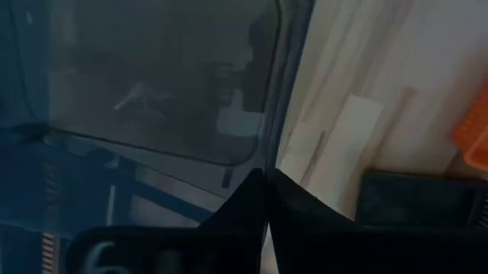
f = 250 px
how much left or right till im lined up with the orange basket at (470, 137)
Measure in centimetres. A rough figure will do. right 21 cm
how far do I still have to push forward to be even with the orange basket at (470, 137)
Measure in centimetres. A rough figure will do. 13 cm
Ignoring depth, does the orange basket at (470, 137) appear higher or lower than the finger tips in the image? higher
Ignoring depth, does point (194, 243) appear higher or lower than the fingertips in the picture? lower
